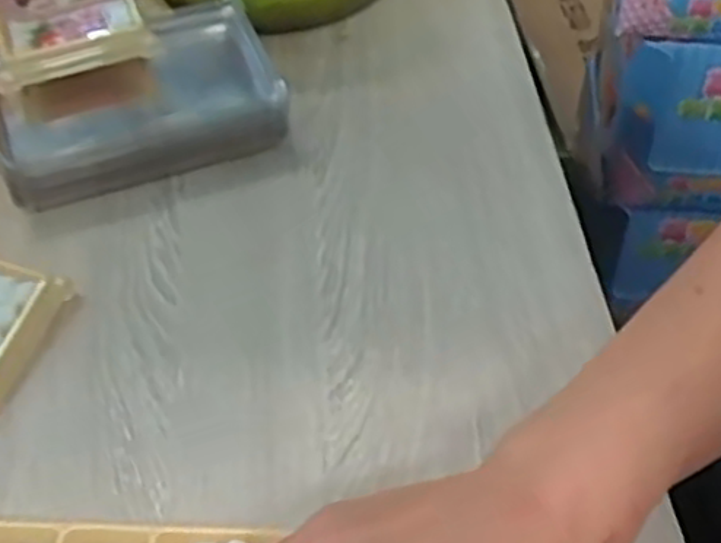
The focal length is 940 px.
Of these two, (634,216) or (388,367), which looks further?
(634,216)

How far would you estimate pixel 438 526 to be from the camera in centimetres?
27.0

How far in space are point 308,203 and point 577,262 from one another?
13.7 cm

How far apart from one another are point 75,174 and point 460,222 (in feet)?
0.625

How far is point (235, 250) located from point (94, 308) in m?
0.071

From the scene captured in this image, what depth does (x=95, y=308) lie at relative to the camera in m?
0.427

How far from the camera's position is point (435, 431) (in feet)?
1.260

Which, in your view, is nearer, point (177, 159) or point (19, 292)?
point (19, 292)

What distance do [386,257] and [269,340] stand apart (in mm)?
71

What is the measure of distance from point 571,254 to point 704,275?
10.4 centimetres

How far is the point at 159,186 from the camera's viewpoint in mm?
483

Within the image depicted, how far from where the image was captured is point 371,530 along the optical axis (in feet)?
0.892

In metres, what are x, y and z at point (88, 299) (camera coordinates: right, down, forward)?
(-0.124, 0.013, 0.430)

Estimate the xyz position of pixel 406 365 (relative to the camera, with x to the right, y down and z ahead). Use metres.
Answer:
(0.020, 0.041, 0.405)

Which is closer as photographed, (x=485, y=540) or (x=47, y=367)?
(x=485, y=540)

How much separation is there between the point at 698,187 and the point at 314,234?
285 millimetres

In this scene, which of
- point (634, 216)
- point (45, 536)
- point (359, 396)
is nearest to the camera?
point (45, 536)

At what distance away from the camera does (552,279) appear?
431 millimetres

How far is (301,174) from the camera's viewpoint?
48.9 centimetres

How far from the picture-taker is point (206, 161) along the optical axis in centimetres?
48.5

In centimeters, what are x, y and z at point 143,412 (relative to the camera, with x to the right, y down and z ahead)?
(-9.0, 5.9, 39.2)

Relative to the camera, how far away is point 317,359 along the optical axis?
409 mm

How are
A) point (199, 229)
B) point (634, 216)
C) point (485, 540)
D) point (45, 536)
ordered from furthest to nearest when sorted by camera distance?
point (634, 216) → point (199, 229) → point (45, 536) → point (485, 540)
